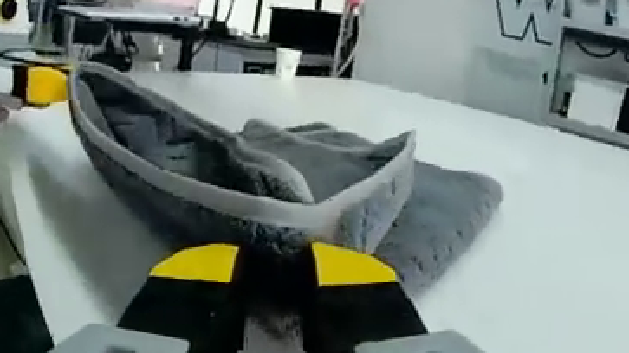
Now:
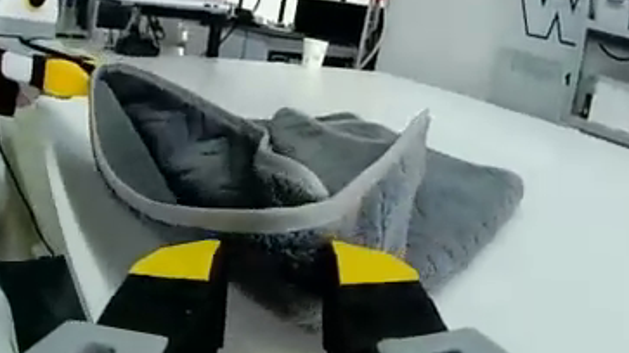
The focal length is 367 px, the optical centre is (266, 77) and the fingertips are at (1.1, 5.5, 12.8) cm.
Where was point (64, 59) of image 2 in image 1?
[44, 67]
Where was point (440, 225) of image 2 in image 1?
[413, 234]
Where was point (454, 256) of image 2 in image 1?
[424, 269]
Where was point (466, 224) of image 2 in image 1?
[441, 232]
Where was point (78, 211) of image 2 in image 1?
[54, 228]
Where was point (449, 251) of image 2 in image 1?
[419, 263]
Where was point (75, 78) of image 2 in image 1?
[55, 84]
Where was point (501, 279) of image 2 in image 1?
[480, 284]
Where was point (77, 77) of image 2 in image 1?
[57, 82]
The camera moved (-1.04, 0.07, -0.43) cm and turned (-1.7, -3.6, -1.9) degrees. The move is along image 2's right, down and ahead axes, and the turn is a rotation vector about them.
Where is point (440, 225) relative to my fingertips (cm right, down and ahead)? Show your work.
In image 1: (413, 234)
Lens distortion: too large to triangulate
Estimated depth: about 20.9 cm
Right of the camera: about 11.6 cm
Down from the camera: about 9.8 cm
Offset = (right, down, depth) - fingertips = (11.6, 9.8, 20.9) - (1.1, 5.5, 12.8) = (10.5, 4.3, 8.1) cm
Between the fingers? no
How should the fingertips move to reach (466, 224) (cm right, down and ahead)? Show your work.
In image 1: (441, 232)
Lens distortion: too large to triangulate
Estimated depth: about 21.1 cm
Right of the camera: about 13.8 cm
Down from the camera: about 10.1 cm
Offset = (right, down, depth) - fingertips = (13.8, 10.1, 21.1) - (1.1, 5.5, 12.8) = (12.7, 4.6, 8.3) cm
Between the fingers? no
